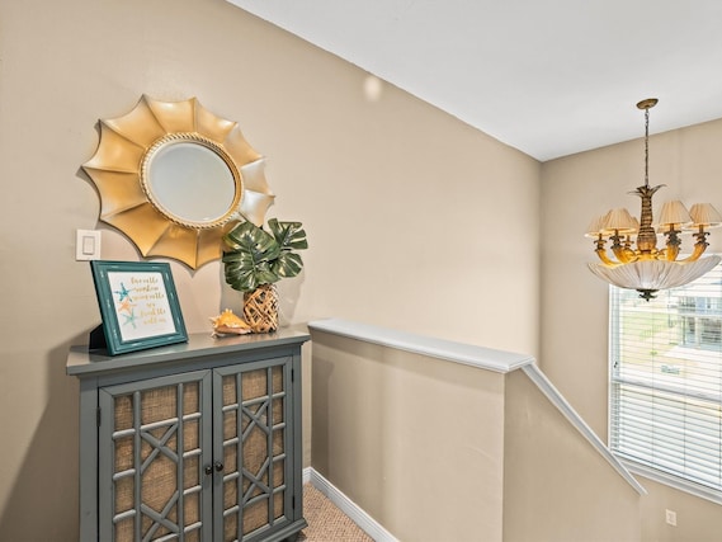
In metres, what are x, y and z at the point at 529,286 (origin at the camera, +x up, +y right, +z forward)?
(-0.15, 1.71, 3.86)

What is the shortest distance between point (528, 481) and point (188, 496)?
109cm

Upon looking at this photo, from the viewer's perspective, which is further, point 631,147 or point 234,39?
point 631,147

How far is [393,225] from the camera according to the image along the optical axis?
2.56 m

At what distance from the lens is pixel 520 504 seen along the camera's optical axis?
3.87ft

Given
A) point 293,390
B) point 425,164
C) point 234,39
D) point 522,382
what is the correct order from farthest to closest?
point 425,164, point 234,39, point 293,390, point 522,382

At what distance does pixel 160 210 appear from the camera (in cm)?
160

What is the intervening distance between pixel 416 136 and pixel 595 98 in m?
1.27

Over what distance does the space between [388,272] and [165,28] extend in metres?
1.67

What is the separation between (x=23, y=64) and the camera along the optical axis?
1.39 metres

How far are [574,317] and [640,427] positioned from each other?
1081 millimetres

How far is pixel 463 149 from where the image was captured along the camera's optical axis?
10.1ft

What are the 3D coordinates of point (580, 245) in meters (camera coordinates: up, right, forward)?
(0.25, 2.12, 3.66)

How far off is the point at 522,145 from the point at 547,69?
1.31 metres

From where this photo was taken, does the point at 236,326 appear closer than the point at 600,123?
Yes

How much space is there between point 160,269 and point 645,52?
267cm

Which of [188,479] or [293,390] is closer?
[188,479]

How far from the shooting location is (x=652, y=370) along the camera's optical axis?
3296 millimetres

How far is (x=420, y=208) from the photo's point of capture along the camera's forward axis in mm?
2745

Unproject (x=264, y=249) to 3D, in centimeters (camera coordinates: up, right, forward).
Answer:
(9, -40, 164)

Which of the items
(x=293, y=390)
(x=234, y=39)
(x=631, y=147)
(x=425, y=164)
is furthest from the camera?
(x=631, y=147)

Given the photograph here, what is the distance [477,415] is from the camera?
1.20m

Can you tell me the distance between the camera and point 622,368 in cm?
346
